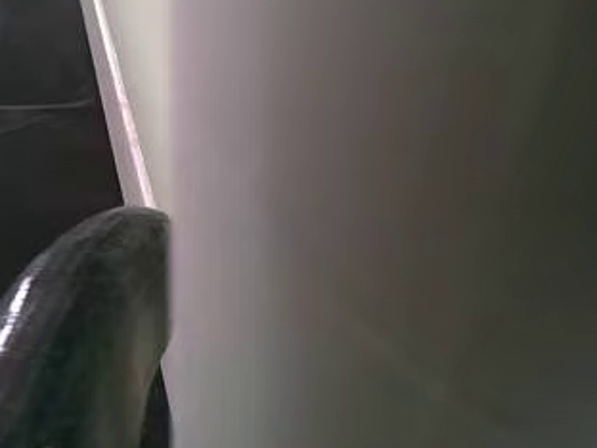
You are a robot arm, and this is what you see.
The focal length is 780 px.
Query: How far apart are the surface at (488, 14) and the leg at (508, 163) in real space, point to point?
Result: 0.018m
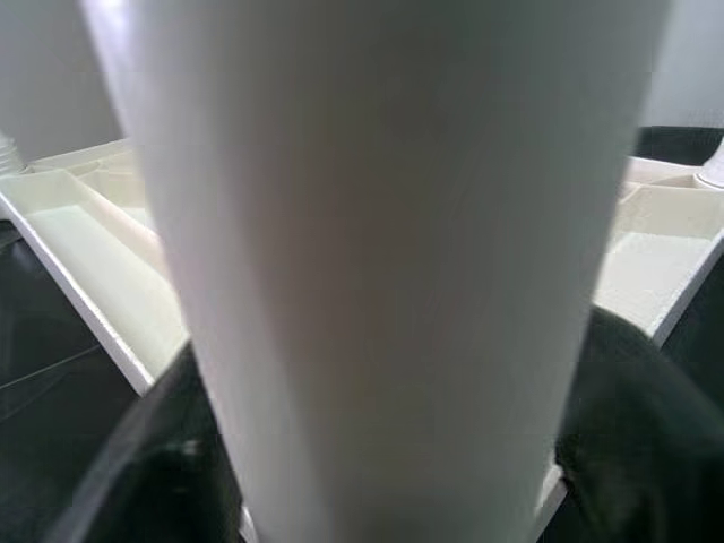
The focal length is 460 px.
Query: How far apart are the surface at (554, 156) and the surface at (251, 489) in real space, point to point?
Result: 0.057m
